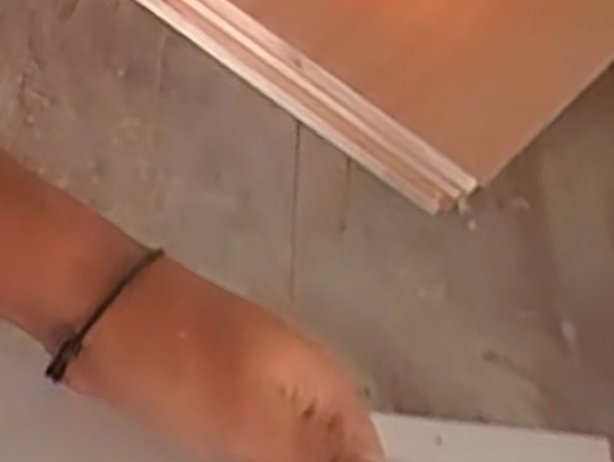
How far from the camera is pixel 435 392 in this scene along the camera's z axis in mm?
554

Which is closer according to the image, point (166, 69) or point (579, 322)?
point (579, 322)

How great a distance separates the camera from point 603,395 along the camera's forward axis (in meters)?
0.55

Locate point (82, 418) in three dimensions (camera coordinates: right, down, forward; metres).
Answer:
(-0.078, 0.064, 0.375)

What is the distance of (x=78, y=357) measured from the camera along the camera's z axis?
335 mm

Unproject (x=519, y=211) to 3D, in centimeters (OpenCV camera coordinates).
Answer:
(12.2, -1.2, 61.7)

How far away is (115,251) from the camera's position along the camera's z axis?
13.47 inches

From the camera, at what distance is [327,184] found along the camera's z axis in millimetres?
602

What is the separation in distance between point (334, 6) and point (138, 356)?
30.1 centimetres

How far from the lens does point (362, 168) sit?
62.0 cm

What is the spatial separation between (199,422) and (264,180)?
0.29 meters

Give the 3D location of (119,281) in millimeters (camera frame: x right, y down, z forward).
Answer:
(-59, 15, 336)

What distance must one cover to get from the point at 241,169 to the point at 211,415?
0.30 metres

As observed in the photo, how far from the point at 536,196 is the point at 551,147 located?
3.5 centimetres

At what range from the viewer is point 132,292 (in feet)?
1.09

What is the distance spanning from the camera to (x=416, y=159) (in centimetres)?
55.5

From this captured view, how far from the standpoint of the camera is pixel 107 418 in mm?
374

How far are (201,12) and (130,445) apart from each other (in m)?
0.32

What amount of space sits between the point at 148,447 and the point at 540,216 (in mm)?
319
